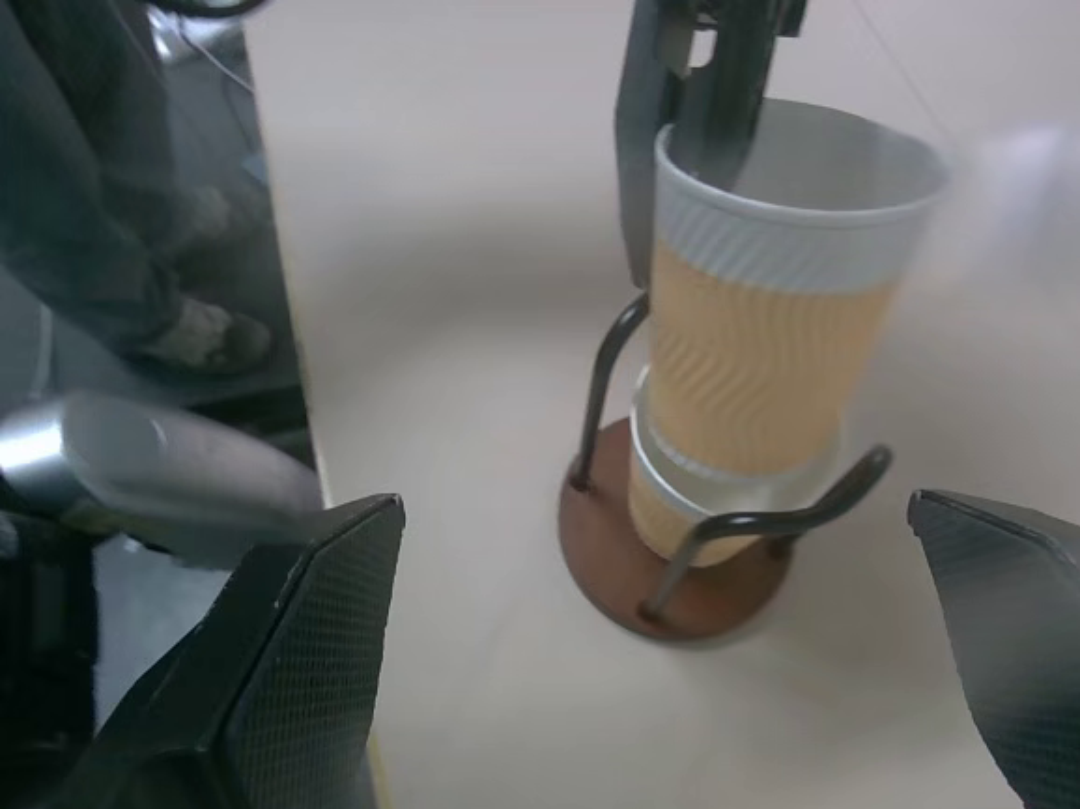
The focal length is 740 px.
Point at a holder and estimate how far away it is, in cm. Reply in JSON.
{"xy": [662, 598], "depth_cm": 29.3}
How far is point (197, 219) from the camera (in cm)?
102.9
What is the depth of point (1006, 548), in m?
0.081
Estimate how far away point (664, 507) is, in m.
0.257
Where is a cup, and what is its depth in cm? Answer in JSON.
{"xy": [778, 271], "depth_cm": 15.8}
